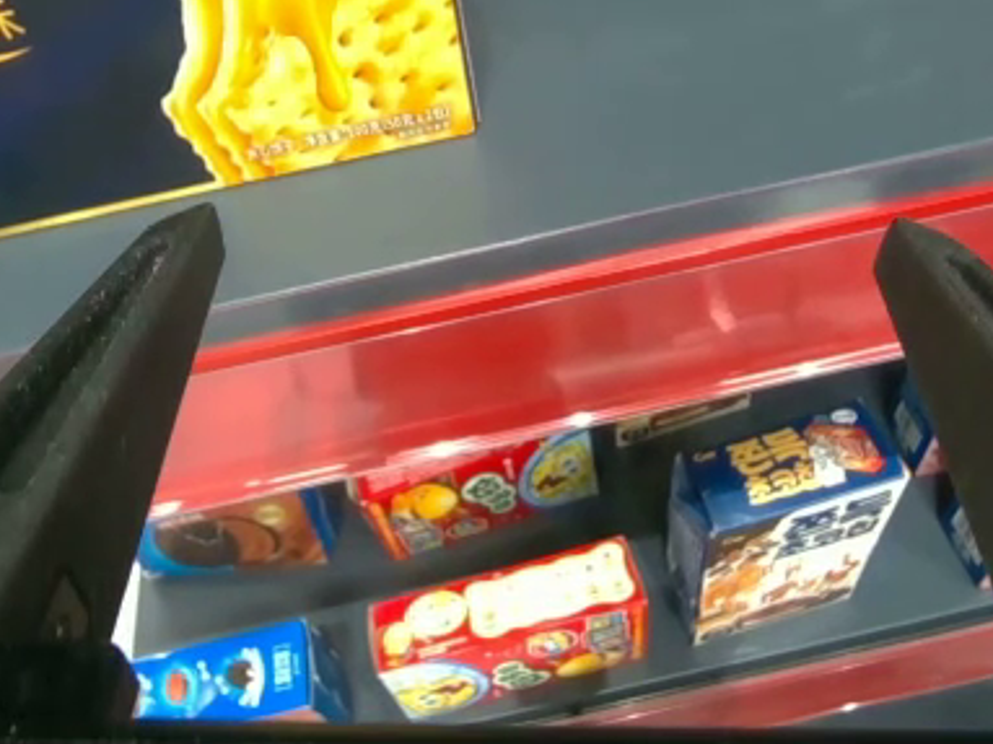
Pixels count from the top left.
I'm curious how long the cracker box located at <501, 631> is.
14.5 cm
